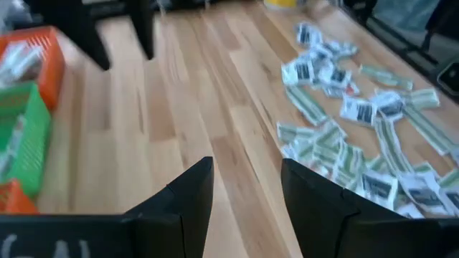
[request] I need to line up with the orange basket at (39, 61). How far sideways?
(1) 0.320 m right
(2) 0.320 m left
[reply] 2
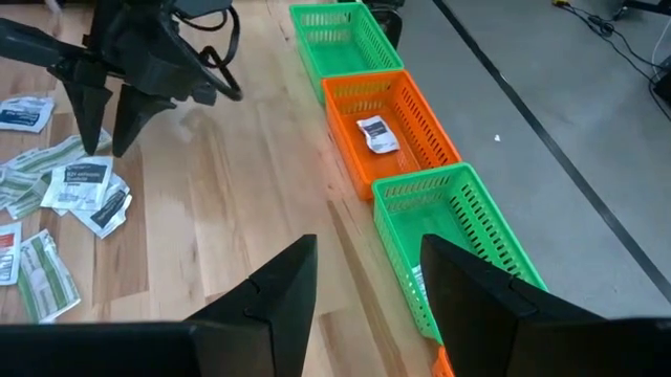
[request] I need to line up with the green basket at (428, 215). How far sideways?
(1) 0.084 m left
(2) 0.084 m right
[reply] 2
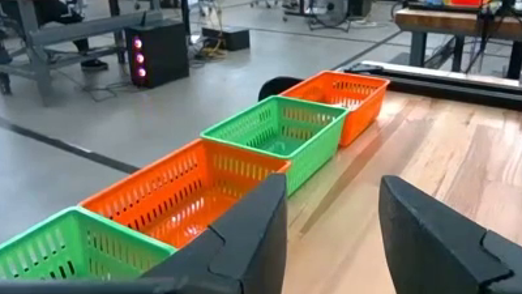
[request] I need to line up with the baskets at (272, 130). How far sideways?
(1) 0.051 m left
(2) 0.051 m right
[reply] 1
